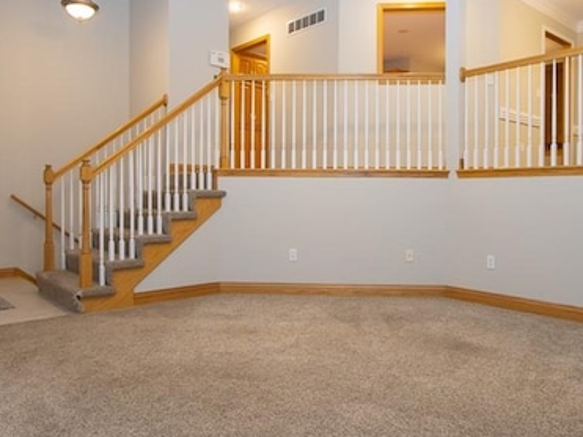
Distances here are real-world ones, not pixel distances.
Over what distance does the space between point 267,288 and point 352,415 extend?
268 centimetres

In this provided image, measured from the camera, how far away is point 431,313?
382cm

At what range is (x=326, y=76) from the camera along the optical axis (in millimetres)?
4560

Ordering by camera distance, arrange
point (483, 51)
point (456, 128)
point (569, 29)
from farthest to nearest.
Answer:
point (569, 29) → point (483, 51) → point (456, 128)

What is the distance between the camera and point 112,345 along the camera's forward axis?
126 inches

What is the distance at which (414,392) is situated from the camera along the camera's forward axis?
230cm

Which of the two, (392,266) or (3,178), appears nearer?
(392,266)

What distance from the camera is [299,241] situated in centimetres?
466

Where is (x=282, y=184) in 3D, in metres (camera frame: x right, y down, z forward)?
(-0.08, -0.34, 4.66)

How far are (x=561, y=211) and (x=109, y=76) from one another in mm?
5675

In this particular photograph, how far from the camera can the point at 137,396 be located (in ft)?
7.80

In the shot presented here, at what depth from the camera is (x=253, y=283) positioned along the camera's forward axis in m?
4.74

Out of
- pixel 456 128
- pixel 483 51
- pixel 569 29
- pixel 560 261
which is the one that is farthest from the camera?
pixel 569 29

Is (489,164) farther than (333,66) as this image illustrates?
No

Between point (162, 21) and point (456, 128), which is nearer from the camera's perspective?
point (456, 128)

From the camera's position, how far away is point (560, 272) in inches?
143

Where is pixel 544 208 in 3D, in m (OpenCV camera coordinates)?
(2.12, -0.09, 3.70)

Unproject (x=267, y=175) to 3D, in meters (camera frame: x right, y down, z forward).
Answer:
(-0.22, -0.44, 4.68)

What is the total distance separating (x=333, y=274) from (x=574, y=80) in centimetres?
494

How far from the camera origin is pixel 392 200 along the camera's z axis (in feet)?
14.7

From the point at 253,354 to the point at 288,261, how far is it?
1.81 m

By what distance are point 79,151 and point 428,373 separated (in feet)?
17.5

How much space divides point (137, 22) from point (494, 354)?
231 inches
